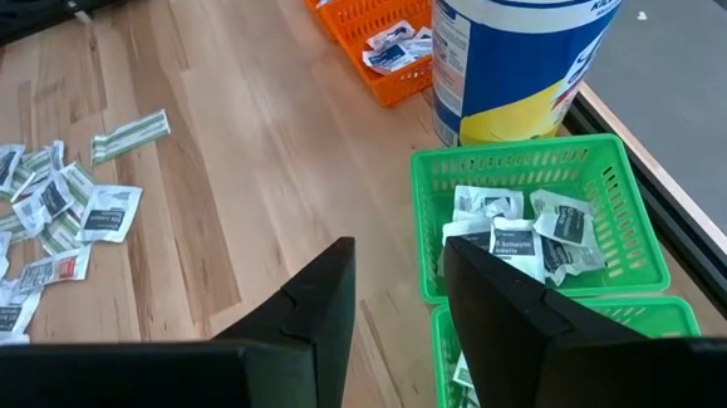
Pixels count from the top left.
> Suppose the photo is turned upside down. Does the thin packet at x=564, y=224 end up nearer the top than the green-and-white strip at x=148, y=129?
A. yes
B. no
A. yes
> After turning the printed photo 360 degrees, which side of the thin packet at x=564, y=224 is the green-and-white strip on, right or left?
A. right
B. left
B. left
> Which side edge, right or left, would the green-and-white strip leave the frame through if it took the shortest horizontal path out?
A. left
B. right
A. left
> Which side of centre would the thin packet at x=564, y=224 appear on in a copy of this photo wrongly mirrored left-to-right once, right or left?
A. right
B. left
B. left
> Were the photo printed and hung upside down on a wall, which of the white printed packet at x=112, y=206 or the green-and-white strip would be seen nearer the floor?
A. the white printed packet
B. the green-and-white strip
B. the green-and-white strip
